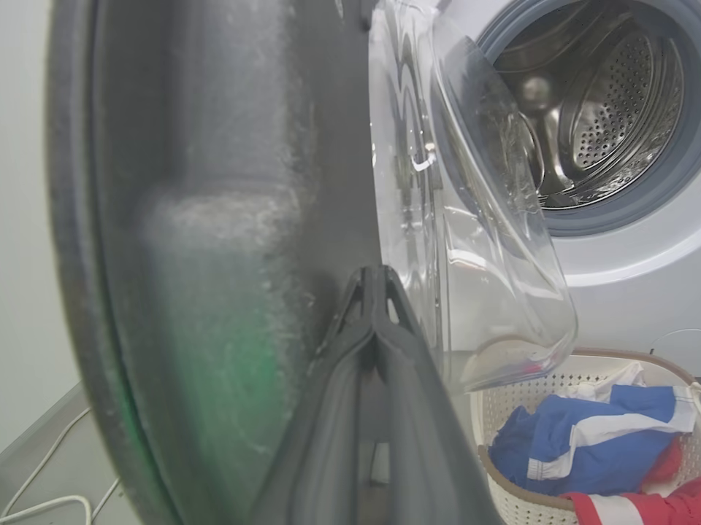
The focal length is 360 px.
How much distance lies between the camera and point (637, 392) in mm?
465

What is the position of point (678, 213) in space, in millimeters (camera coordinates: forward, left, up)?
(443, -461, 69)

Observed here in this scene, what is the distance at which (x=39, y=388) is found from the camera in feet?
2.598

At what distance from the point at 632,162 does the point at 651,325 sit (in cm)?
27.2

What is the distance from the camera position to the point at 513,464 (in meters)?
0.486

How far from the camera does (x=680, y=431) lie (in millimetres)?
416

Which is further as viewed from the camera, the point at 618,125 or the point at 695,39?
the point at 618,125

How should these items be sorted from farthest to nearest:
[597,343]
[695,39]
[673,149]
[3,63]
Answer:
[3,63]
[597,343]
[673,149]
[695,39]

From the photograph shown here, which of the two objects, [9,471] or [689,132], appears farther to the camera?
[9,471]

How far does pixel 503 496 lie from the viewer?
0.389m

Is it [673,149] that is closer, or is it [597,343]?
[673,149]

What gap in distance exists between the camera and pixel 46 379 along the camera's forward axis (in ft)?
2.627

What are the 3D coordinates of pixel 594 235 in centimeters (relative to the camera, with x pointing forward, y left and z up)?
(49.6, -36.5, 4.1)

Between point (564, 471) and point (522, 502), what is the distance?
0.319 feet

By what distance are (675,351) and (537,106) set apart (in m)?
0.474

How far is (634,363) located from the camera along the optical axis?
48.8 centimetres

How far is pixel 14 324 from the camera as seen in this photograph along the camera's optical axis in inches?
29.50

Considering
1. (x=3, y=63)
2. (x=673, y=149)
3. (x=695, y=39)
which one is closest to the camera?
(x=695, y=39)

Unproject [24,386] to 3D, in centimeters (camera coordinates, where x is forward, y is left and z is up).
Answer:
(77.0, 65.8, -25.2)

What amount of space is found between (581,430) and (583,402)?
0.067 metres

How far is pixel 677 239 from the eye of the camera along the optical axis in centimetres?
45.7

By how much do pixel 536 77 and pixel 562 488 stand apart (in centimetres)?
53.7

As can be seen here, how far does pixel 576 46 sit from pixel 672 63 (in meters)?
0.123
